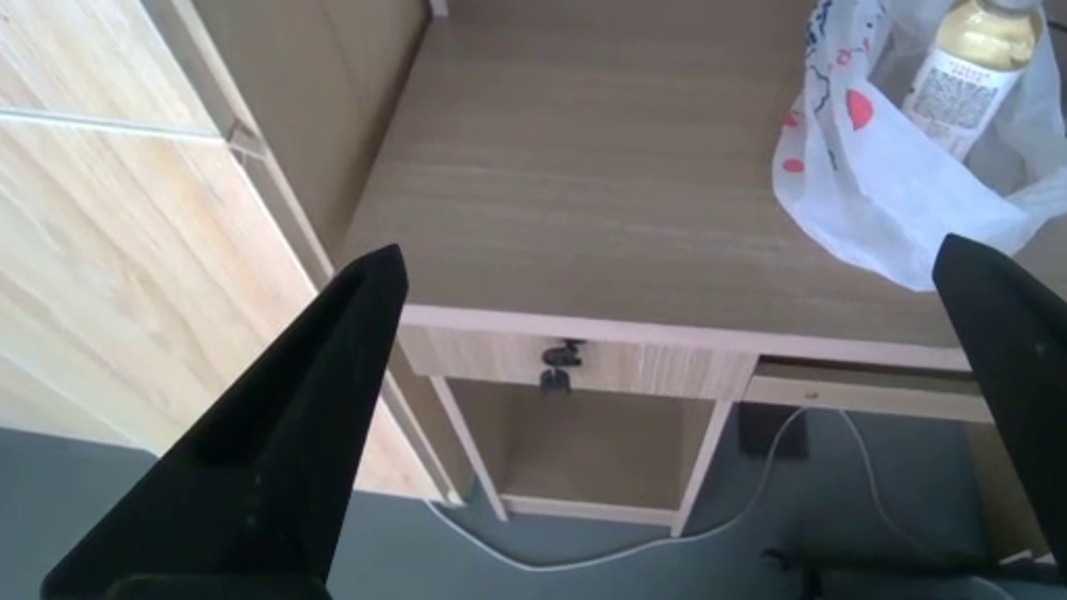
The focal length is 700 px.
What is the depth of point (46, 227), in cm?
52.0
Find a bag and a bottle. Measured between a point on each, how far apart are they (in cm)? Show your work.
Bag: at (879, 194), depth ≈ 44.9 cm
Bottle: at (989, 32), depth ≈ 42.2 cm
Gap in the image plane ≈ 11.2 cm
Depth gap = 44.9 - 42.2 = 2.7 cm
Straight-line distance = √(gap in the image plane² + depth gap²) = √(11.2² + 2.7²) = 11.5 cm
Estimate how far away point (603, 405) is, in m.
1.058
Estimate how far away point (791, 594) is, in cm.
101.4
